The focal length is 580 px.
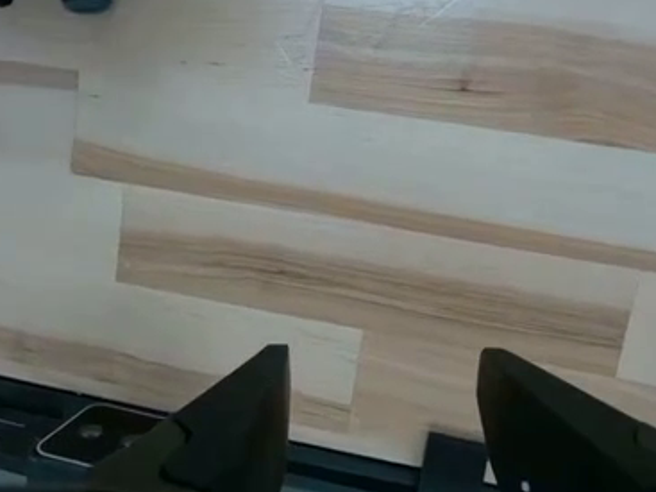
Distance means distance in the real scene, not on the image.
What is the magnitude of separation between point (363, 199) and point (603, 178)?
9.2 centimetres

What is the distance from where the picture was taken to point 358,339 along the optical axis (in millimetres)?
241

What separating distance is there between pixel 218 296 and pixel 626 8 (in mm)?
193

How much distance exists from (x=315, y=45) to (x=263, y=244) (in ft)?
0.269

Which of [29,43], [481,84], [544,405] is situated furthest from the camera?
[29,43]

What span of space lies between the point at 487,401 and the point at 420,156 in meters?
0.145

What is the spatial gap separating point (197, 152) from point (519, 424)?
0.191 m

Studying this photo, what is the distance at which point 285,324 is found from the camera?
0.245m

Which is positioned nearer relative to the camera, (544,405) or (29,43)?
(544,405)

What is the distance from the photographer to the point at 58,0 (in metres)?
0.249

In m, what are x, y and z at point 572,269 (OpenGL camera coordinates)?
(0.095, -0.009, -0.225)

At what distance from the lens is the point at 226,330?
25.0 centimetres

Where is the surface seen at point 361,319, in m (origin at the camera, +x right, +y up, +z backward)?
(0.014, -0.030, -0.240)

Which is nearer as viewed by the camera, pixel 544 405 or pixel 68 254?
pixel 544 405

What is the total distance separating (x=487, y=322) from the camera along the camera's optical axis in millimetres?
232

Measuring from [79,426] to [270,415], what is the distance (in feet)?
0.586

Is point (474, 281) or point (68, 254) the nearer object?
point (474, 281)

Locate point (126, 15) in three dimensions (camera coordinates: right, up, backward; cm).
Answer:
(-8.3, 9.5, -24.5)

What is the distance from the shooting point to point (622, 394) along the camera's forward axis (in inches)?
8.90

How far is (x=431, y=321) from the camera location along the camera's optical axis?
0.236 meters

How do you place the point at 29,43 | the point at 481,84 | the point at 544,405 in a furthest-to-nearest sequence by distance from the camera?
the point at 29,43
the point at 481,84
the point at 544,405

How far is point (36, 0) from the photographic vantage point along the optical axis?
25.0 centimetres

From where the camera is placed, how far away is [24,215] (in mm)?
260
